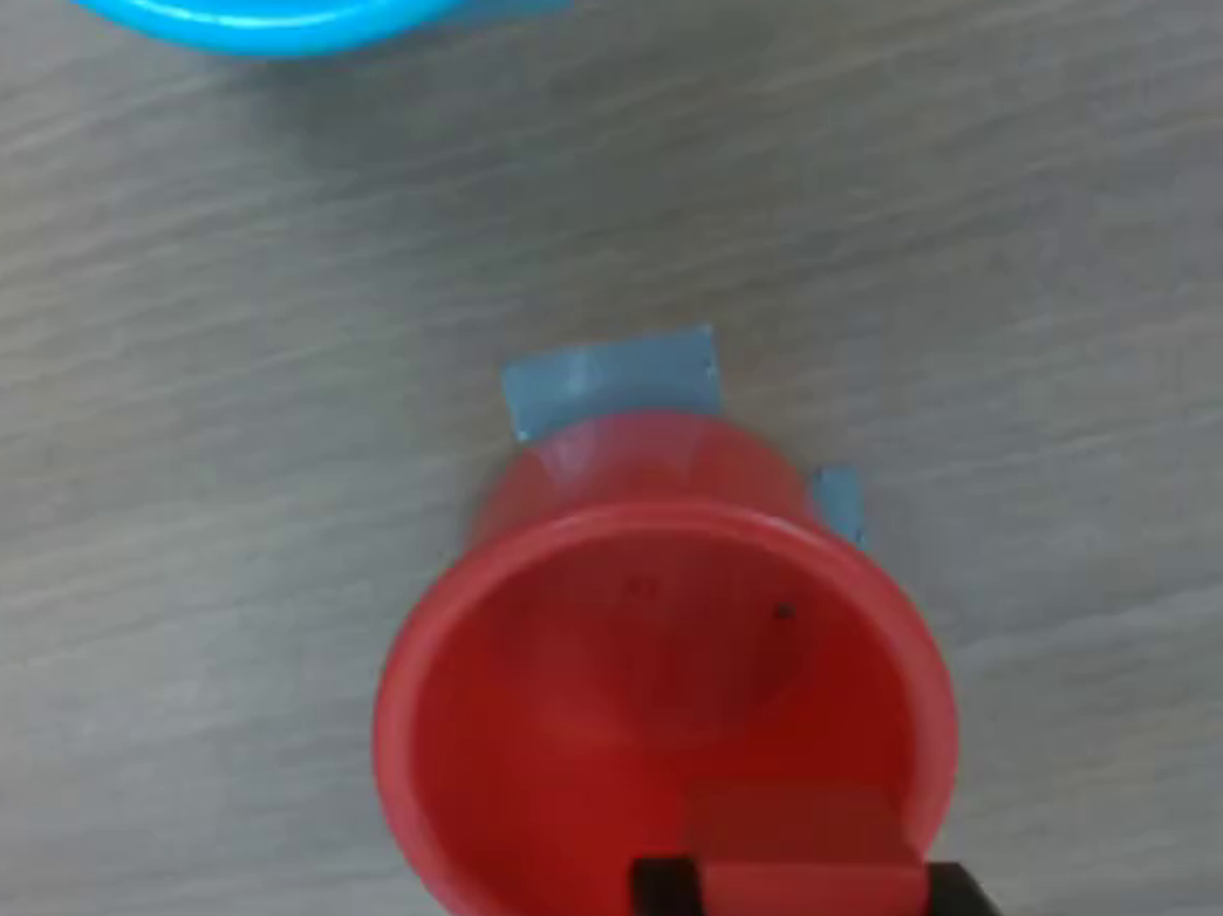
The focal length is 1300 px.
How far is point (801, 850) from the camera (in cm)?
14.5
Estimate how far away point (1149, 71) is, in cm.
24.1
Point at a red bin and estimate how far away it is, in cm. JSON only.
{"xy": [660, 718], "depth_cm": 28.5}
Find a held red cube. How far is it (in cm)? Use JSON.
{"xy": [809, 876], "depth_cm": 14.2}
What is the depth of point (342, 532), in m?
0.28
